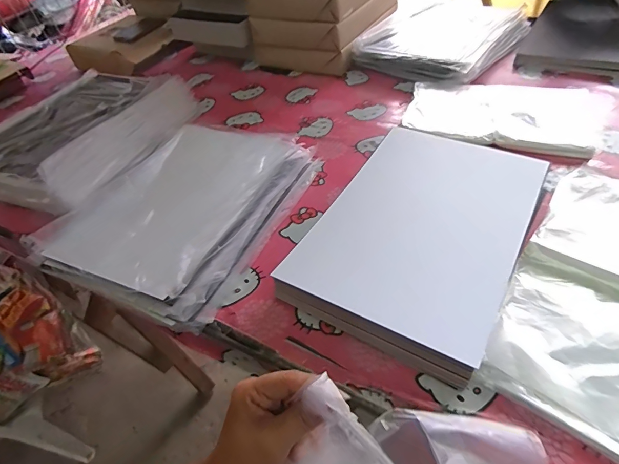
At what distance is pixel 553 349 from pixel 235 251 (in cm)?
41.7

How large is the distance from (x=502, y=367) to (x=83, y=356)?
115.2cm

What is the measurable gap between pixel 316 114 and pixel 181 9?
63.6 centimetres

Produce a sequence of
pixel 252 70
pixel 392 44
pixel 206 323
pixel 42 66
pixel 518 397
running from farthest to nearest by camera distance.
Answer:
1. pixel 42 66
2. pixel 252 70
3. pixel 392 44
4. pixel 206 323
5. pixel 518 397

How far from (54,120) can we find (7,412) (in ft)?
2.52

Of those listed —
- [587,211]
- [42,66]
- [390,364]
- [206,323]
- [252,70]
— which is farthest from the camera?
[42,66]

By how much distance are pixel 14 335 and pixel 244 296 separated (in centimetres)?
83.9

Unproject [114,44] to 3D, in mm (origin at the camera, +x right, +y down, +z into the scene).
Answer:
(-606, -582, 1194)

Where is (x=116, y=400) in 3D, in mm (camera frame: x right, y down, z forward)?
(-706, 617, 1403)

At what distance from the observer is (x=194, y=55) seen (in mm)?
1207

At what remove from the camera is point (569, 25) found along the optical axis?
41.53 inches

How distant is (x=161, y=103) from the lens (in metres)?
0.79

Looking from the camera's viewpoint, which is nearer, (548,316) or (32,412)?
(548,316)

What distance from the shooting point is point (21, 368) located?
38.84 inches

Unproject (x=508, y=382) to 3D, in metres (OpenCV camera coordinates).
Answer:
(0.211, 0.159, 0.406)

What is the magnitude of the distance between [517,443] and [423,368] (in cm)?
12.4

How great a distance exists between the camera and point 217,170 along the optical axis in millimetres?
716

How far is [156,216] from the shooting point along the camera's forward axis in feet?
2.10

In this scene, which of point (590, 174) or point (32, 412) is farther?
point (32, 412)

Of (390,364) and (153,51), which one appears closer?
(390,364)

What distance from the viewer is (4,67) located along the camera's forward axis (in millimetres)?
1121

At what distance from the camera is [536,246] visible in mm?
522

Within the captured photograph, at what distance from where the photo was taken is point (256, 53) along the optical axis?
1085 mm
